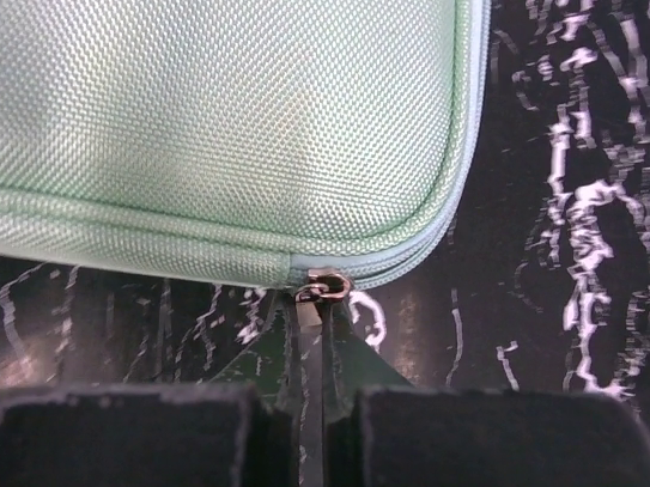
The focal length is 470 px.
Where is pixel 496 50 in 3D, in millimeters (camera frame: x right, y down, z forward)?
(92, -104, 252)

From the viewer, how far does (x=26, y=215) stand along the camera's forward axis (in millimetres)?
105

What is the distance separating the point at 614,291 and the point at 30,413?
29.1 centimetres

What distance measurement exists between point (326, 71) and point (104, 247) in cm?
7.0

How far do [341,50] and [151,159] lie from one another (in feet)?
0.184

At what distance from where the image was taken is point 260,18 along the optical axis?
11.6 cm

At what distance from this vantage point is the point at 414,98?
130mm

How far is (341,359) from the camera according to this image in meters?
0.093

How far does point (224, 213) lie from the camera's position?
4.56 inches

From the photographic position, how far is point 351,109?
0.123 m

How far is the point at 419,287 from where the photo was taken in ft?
0.760

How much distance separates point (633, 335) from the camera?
26.0cm

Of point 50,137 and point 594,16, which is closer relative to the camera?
point 50,137

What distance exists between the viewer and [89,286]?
0.196m

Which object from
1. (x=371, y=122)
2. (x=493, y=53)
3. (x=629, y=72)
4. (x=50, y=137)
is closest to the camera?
(x=50, y=137)

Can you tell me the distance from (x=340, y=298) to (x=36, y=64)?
3.61 inches

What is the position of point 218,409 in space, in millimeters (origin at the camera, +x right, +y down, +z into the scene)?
(-9, 15, 41)

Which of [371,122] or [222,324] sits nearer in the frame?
[371,122]

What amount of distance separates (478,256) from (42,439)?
0.758 ft

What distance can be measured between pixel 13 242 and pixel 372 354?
8.6cm

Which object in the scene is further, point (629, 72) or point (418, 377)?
point (629, 72)

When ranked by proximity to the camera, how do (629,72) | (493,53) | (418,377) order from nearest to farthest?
1. (418,377)
2. (493,53)
3. (629,72)

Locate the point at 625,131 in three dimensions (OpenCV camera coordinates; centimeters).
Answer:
(17.3, -6.5, 26.9)
